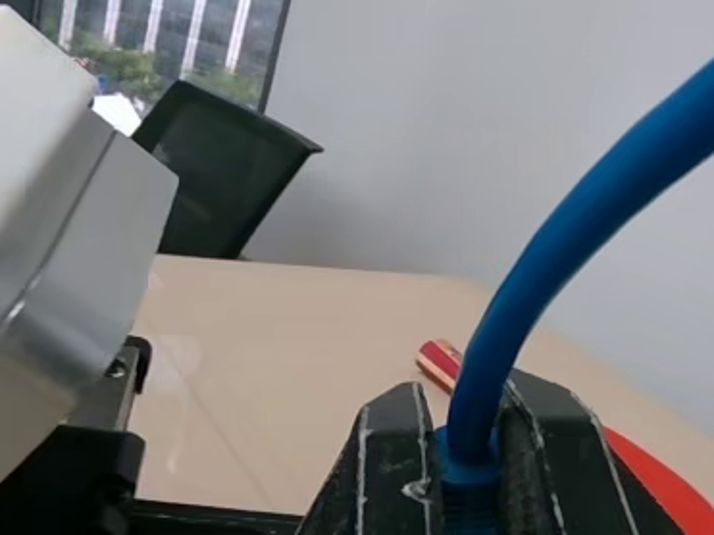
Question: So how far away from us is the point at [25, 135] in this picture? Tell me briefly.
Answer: I'd estimate 8.0 cm.

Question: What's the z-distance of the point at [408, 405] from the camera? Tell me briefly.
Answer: Somewhere near 8.2 cm.

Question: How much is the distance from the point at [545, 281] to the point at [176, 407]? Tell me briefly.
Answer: Close to 40.6 cm.

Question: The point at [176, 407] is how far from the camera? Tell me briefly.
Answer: I'd estimate 44.7 cm.

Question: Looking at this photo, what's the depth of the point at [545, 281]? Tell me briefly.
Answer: Roughly 7.0 cm from the viewpoint.

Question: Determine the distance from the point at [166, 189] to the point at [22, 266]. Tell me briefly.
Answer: Close to 3.2 cm.

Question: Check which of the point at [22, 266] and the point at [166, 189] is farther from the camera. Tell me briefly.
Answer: The point at [166, 189], by depth.

